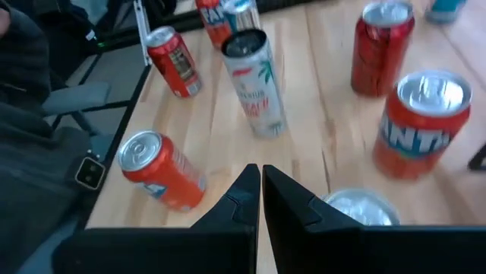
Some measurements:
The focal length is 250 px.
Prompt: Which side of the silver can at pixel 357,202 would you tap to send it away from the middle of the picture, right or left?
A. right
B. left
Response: B.

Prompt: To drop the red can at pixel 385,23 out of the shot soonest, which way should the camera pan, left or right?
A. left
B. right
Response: A.

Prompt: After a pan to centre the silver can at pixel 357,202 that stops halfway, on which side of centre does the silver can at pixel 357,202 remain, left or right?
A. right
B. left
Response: A.

